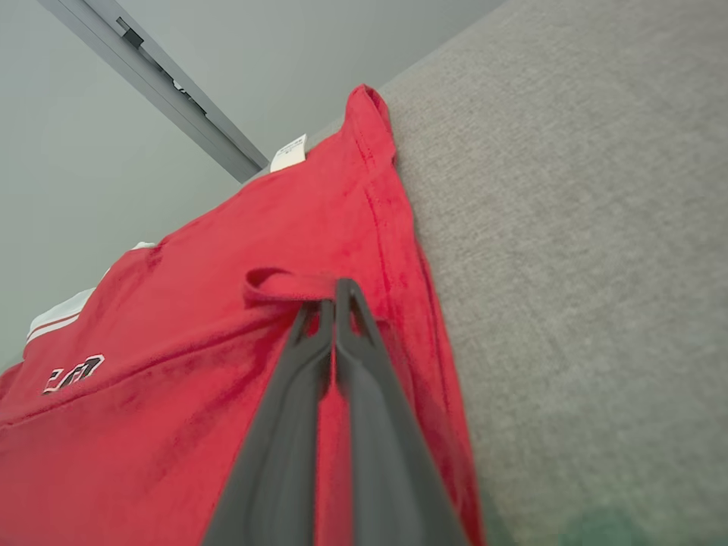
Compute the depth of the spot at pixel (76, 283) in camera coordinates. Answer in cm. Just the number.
68.2
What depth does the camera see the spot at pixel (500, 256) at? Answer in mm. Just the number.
118
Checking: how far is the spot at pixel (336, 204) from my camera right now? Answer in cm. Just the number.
17.7
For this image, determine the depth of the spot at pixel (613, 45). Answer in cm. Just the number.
14.6
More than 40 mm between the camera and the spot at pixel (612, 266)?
Yep.
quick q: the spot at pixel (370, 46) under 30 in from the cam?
Yep.
